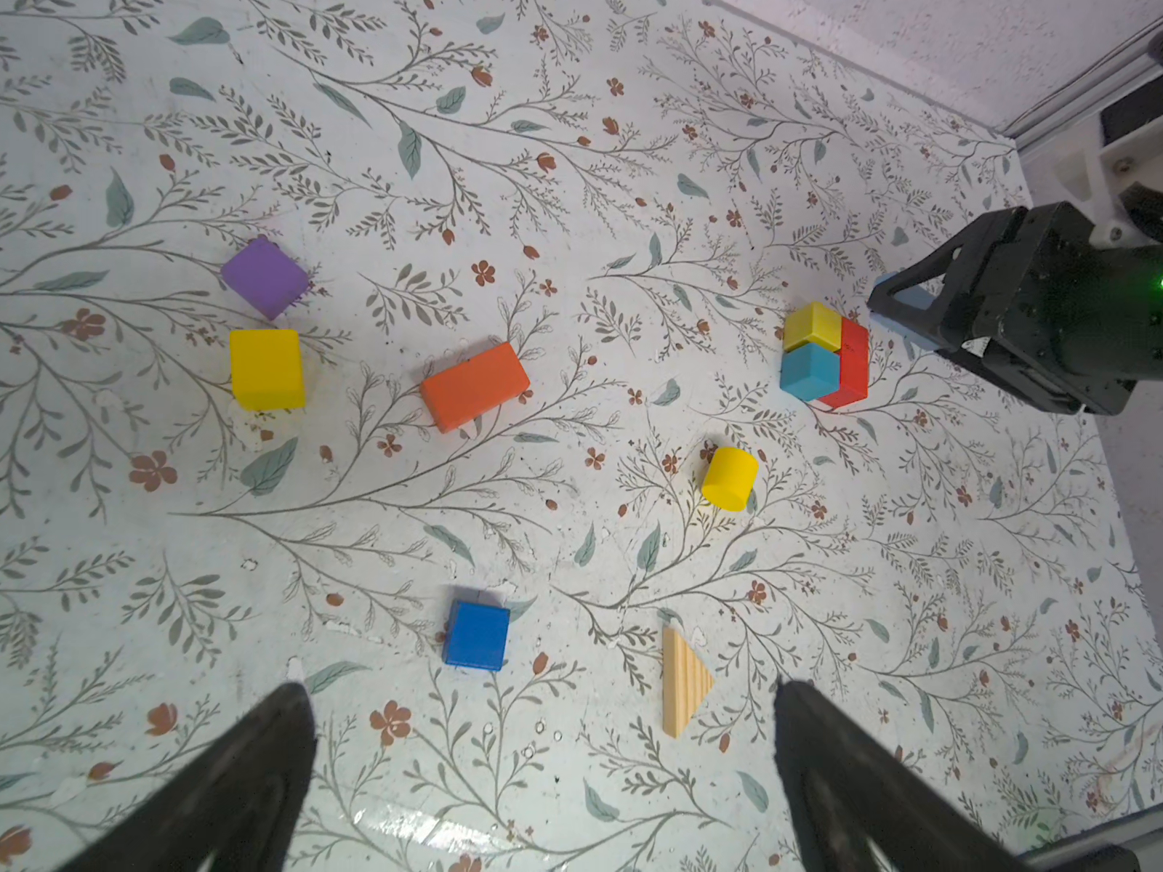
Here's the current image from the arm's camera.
Question: If the yellow cylinder at (733, 470) is struck on the side facing away from the purple block at (263, 274), which way does it get knocked from the camera's view, left or right?
Answer: Left

Question: If you subtract the horizontal image position of the purple block at (263, 274) from that of the blue cube at (476, 640), measured from the left edge, is the result positive?
Answer: Yes

Question: Slicing the image top to bottom at a point between the yellow cube at (267, 373) and the yellow cylinder at (733, 470), would the yellow cube at (267, 373) be in the left or right half?
Answer: Left

Question: For a vector drawn from the blue cube at (476, 640) to the yellow cube at (267, 373) in image coordinates, does its horizontal component point right or left?
Answer: Left

